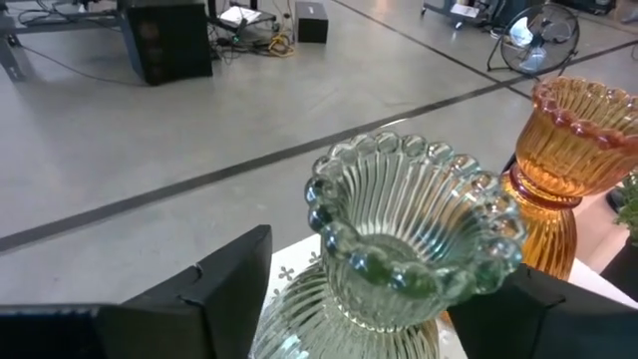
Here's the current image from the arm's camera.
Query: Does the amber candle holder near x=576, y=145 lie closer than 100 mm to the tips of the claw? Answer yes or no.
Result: yes
